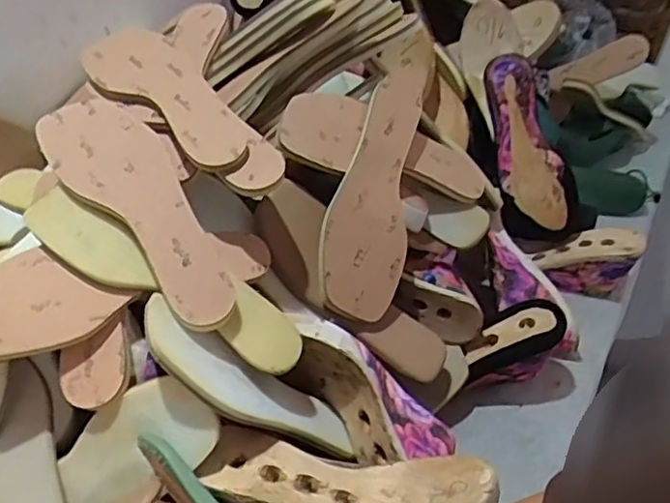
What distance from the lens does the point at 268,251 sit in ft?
1.898

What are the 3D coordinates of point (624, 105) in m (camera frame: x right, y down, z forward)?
(0.486, -0.245, 1.079)

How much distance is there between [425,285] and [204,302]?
246 millimetres

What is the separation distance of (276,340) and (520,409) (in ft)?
0.997

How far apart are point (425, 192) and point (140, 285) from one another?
0.306 meters

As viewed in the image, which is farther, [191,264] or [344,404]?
[344,404]

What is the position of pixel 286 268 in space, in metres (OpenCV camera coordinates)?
(-0.044, 0.016, 0.588)

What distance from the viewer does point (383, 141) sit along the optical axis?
0.618 meters

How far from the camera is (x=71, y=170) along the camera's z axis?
538 mm

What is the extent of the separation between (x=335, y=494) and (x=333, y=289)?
0.177 meters

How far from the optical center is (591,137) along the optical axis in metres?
0.982

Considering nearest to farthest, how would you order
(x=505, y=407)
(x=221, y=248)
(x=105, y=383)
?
(x=105, y=383), (x=221, y=248), (x=505, y=407)

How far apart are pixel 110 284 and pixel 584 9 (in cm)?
94.0

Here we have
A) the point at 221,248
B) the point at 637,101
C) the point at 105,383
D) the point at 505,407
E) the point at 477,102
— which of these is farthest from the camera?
the point at 637,101

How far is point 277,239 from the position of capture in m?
0.583

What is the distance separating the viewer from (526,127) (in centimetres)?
77.6

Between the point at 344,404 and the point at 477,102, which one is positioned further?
the point at 477,102

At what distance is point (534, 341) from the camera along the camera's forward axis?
64.7 cm

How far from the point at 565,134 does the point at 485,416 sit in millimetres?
476

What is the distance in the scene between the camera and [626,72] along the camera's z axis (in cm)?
99.1

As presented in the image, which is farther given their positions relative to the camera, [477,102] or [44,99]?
[477,102]

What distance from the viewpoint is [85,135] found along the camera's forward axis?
1.813ft

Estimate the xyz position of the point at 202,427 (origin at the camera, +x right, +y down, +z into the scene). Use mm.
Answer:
(-103, 136, 496)
